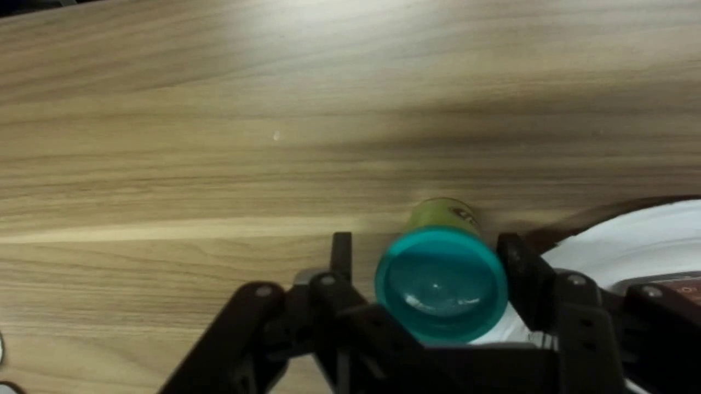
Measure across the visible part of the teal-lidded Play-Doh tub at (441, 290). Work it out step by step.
True size ≈ 5.1 cm
Opposite edges: (403, 234), (495, 324)
Size in the image = √((495 - 403)² + (324 - 234)²) = 129 px
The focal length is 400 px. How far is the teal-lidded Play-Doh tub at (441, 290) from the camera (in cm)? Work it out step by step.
Distance from the camera = focal length × true size / size in the image = 400 × 5.1 / 129 = 15.8 cm
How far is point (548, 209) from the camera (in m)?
0.19
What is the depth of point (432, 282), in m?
0.16
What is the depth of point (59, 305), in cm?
27.8
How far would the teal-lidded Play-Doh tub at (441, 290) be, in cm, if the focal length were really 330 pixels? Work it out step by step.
Distance from the camera = focal length × true size / size in the image = 330 × 5.1 / 129 = 13.0 cm
